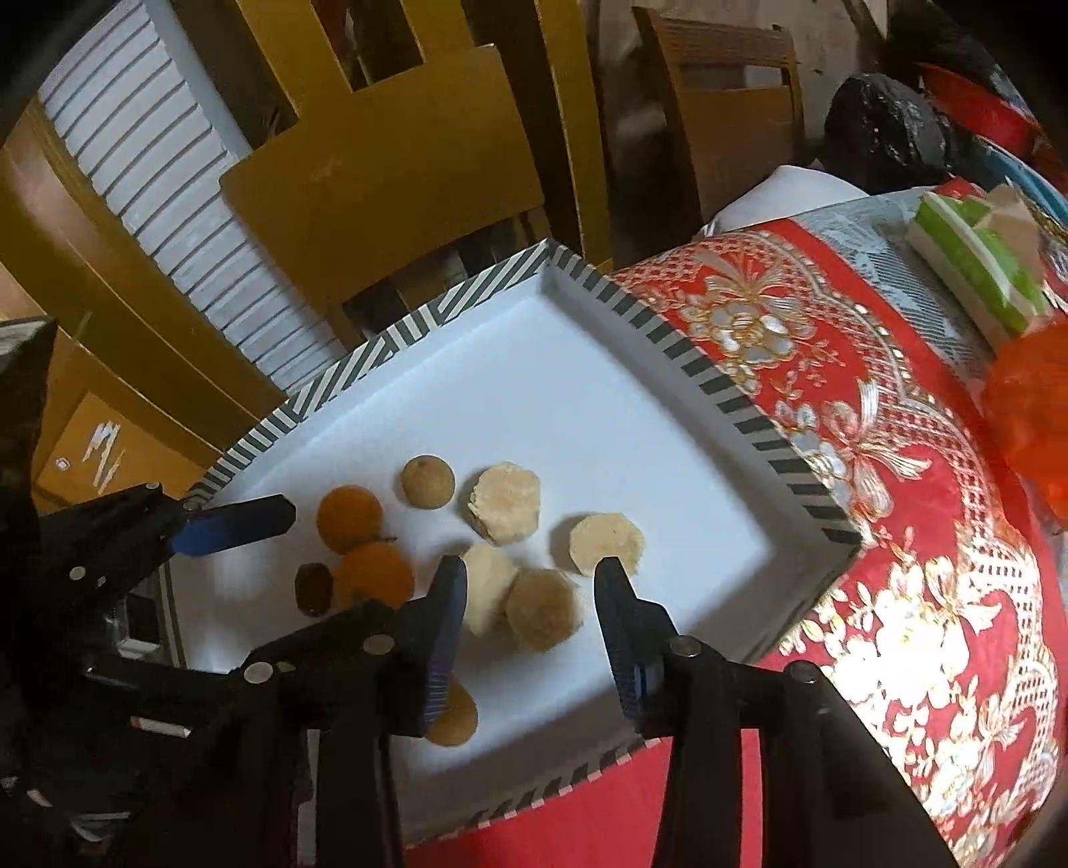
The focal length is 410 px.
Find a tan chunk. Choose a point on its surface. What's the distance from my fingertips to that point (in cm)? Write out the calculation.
Where the fingertips would meet: at (530, 573), depth: about 12.9 cm
Tan chunk: at (543, 609), depth: about 14.7 cm
Forward = object depth - fingertip depth = 14.7 - 12.9 = 1.8 cm
Right of the fingertips: about 0.5 cm
Down from the fingertips: about 2.0 cm
Total distance = sqrt(forward^2 + right^2 + down^2) = sqrt(1.8^2 + 0.5^2 + 2.0^2) = 2.7 cm
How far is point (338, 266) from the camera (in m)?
0.469
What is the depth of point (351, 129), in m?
0.347
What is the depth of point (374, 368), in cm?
22.0
